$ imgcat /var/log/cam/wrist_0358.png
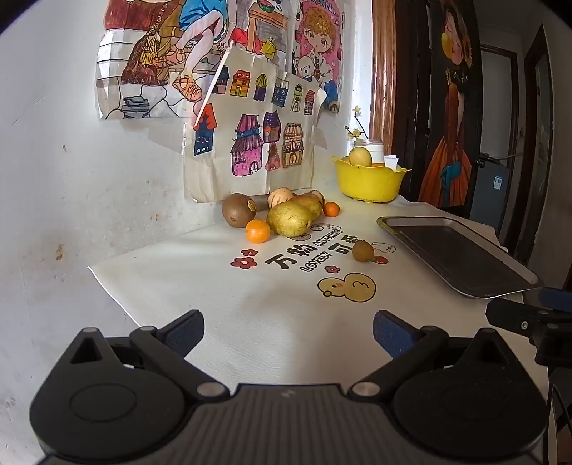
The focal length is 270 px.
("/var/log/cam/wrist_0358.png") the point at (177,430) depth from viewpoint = 1.7 inches
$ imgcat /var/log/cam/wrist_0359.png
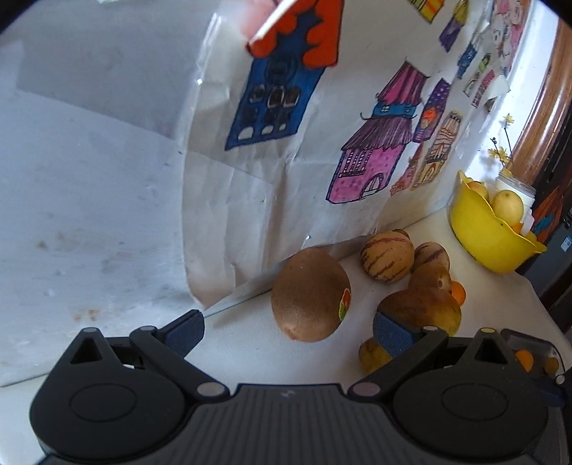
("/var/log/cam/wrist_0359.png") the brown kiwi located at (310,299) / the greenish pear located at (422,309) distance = 3.9 inches
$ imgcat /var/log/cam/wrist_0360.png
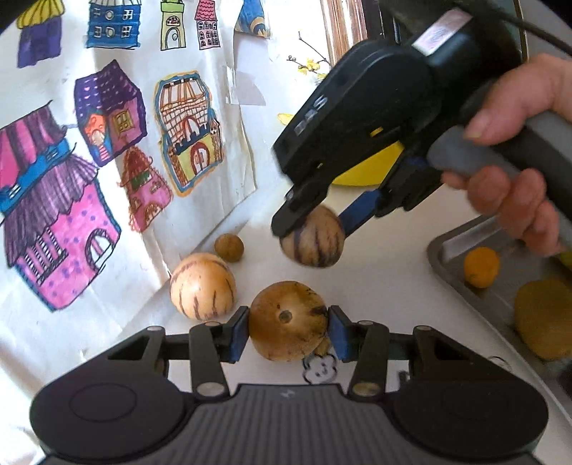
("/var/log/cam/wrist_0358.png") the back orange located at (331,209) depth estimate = 20.5 inches
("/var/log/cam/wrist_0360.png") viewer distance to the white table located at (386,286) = 8.2 inches
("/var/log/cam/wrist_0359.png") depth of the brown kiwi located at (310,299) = 6.2 inches
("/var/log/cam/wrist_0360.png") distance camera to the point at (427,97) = 3.0 inches
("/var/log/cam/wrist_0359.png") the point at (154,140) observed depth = 3.1 inches
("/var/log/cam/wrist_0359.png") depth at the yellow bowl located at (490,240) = 13.1 inches
